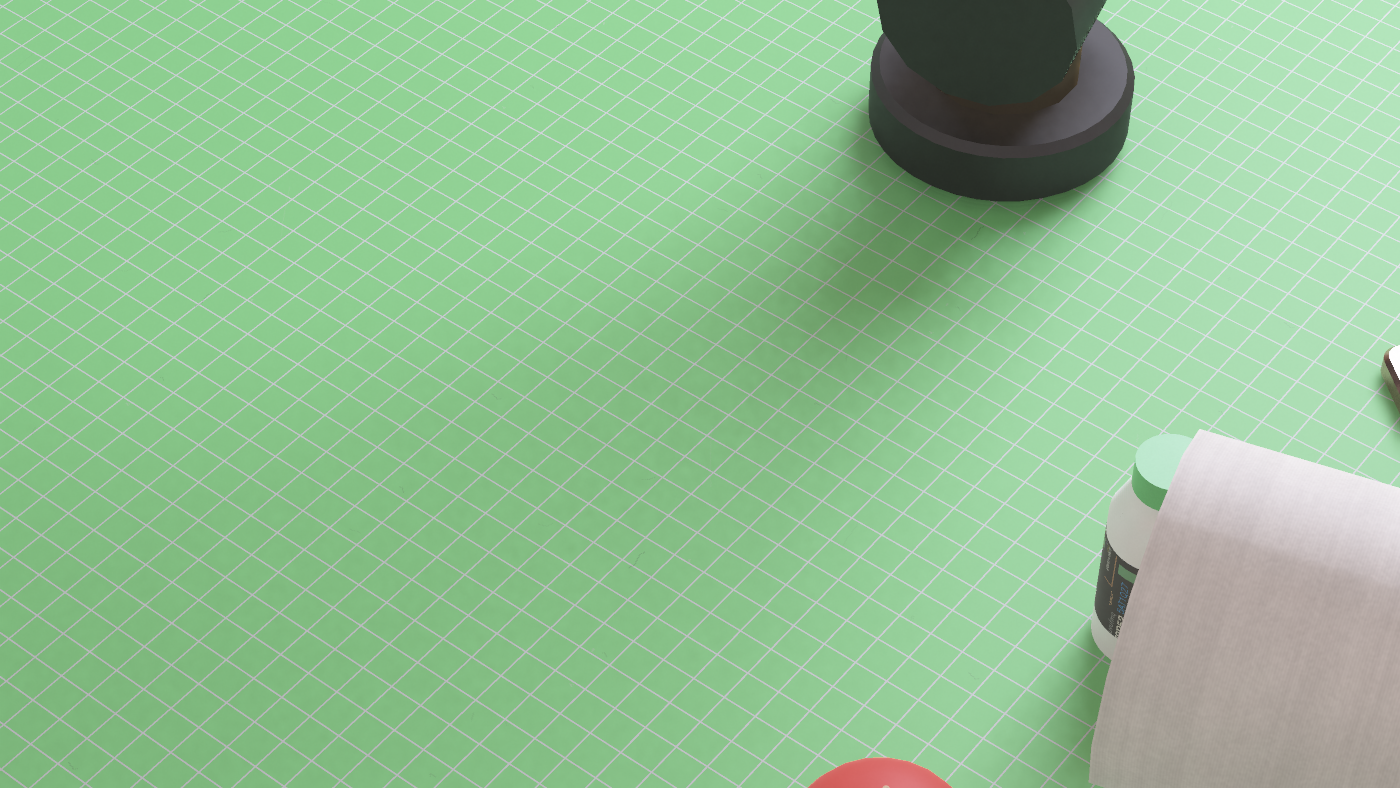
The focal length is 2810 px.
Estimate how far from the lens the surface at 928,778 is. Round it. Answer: 1.0 meters
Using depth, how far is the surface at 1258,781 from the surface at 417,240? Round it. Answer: 0.9 meters
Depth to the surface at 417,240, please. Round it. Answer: 1.3 meters
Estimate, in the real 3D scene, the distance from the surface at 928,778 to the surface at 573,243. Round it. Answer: 0.4 meters
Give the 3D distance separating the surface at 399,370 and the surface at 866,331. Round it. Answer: 0.2 meters
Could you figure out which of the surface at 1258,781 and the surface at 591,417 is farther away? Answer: the surface at 591,417
